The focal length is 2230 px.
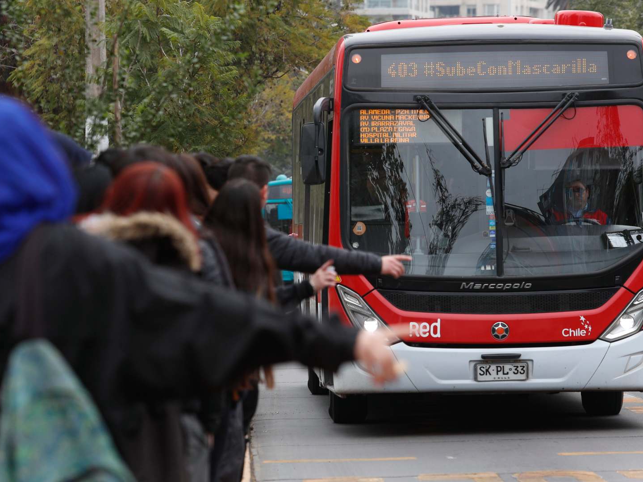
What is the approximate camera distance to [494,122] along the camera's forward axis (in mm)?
17442

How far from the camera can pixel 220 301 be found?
505cm

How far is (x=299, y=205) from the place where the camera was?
25765 millimetres

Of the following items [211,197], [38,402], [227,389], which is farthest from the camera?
[211,197]

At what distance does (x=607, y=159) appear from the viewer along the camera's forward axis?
17.4 m

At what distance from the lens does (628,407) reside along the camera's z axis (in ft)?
67.4

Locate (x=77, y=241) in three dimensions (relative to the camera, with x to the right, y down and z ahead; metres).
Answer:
(-0.52, 0.00, 4.74)

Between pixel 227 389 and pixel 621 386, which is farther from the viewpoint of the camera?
pixel 621 386

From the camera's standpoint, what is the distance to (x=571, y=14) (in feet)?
61.8

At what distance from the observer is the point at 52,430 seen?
448 cm

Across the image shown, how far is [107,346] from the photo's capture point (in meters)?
4.83

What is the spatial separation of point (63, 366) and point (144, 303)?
38 cm

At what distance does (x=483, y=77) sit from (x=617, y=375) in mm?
2615

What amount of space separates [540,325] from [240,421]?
7577 mm

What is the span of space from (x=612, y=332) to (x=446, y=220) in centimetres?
153

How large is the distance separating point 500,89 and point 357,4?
34.4m

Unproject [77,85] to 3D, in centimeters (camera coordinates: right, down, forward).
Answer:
(-177, -113, 1615)

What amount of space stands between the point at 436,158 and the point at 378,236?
0.76 metres

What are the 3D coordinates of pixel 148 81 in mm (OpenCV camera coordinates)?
(-1494, -1382, 19324)

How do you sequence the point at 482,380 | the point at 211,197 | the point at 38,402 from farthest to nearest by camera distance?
the point at 482,380 → the point at 211,197 → the point at 38,402

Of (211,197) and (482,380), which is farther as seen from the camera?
(482,380)

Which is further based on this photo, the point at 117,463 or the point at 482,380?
the point at 482,380

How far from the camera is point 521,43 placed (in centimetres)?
1788
